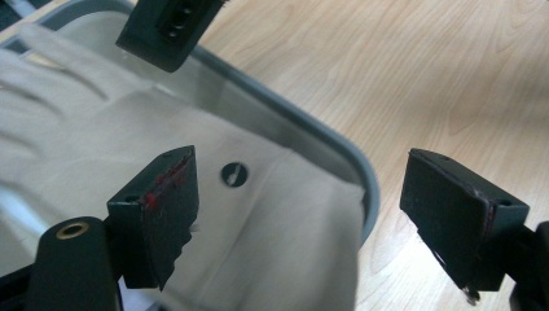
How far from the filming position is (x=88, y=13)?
223 millimetres

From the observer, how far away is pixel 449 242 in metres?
0.077

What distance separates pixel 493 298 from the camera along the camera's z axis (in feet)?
0.639

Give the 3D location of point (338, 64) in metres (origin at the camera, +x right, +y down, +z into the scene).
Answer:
(0.068, -0.097, 0.297)

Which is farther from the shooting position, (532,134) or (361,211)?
(532,134)

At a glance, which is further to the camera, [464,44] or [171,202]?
[464,44]

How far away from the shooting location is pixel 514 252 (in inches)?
2.58

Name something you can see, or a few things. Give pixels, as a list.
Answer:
- small dark button [235, 175]

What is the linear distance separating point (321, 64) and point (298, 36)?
0.154ft

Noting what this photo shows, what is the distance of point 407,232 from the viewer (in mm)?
220

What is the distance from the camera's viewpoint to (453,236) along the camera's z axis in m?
0.075

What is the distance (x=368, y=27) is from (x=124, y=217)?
0.333m

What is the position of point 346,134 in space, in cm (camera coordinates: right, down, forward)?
(6.6, -2.0, 26.0)

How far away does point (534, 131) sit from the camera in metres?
0.255

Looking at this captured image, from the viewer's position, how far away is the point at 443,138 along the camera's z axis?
0.255 meters

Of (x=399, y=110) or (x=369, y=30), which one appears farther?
(x=369, y=30)

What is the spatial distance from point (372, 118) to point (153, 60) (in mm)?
208

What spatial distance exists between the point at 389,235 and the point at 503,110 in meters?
0.172
